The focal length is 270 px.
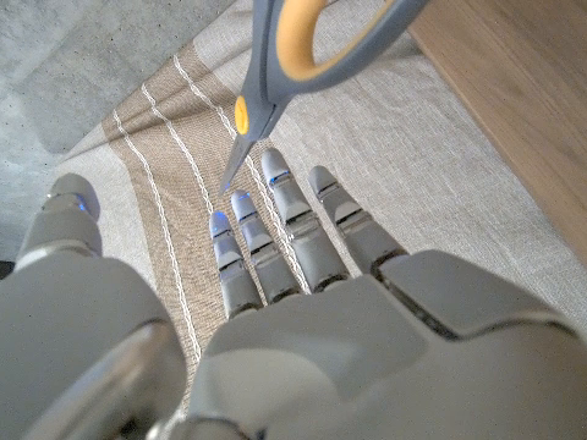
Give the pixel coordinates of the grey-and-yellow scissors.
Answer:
(284, 55)

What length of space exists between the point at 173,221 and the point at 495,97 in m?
0.52

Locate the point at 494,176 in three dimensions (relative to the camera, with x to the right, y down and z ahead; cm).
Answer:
(25.7, -5.1, 40.3)

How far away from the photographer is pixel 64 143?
2.251 feet

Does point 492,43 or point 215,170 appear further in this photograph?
point 215,170

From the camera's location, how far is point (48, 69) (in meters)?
0.53

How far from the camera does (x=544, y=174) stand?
34.8 centimetres

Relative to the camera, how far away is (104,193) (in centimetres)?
60.3

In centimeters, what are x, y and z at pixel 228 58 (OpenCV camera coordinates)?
(-14.3, -31.8, 57.6)

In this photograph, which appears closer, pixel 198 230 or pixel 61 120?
pixel 198 230

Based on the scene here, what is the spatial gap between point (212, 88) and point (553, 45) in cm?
51.4

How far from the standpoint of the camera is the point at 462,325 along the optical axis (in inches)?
2.28

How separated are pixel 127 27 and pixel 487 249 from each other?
2.421ft

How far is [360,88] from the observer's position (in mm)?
474

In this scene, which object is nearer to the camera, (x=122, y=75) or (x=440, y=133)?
(x=440, y=133)

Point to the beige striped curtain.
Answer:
(162, 135)

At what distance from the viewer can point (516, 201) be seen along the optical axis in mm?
391

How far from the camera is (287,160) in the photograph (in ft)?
1.58

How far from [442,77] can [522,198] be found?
191mm
